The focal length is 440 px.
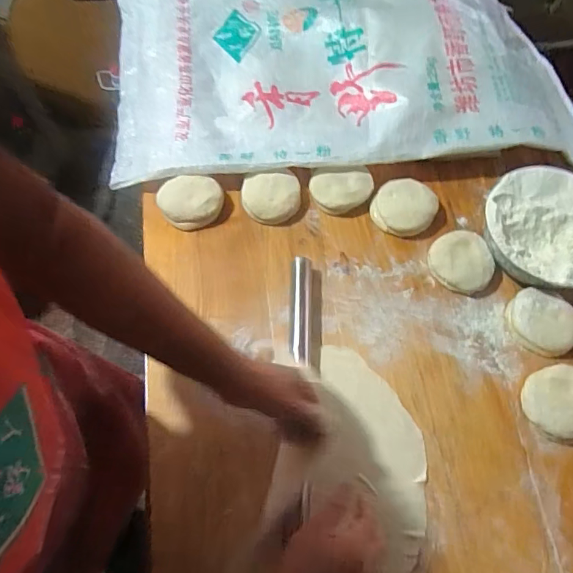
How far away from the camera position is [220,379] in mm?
450

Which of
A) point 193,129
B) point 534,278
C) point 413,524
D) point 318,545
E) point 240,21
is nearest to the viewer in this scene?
point 318,545

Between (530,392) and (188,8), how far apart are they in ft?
2.943

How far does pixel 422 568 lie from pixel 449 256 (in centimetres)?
41.8

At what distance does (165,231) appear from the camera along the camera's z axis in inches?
28.47

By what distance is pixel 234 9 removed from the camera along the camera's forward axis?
34.44 inches

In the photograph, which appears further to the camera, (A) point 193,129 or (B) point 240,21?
(B) point 240,21

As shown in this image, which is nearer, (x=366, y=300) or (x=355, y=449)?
(x=355, y=449)

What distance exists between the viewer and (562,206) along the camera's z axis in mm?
668

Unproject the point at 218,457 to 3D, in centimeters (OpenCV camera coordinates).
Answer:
(-9.0, 22.8, 59.2)

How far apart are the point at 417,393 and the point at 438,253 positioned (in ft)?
0.705

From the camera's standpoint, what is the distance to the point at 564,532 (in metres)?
0.549

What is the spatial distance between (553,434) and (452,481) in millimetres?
145

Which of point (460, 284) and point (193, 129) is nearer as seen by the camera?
point (460, 284)

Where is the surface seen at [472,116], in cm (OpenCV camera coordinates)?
(30.9, -28.2, 73.7)

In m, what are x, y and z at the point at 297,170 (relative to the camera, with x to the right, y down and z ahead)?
(0.019, -0.190, 0.728)

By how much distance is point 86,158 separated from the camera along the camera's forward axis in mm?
1670

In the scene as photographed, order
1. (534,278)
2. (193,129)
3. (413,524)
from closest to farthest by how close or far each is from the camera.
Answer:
(413,524)
(534,278)
(193,129)

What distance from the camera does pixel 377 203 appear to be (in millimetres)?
731

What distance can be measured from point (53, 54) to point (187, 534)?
1723 millimetres

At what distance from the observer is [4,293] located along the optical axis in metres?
0.302

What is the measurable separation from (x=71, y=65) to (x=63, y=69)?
41 mm

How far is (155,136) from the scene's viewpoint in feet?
2.506
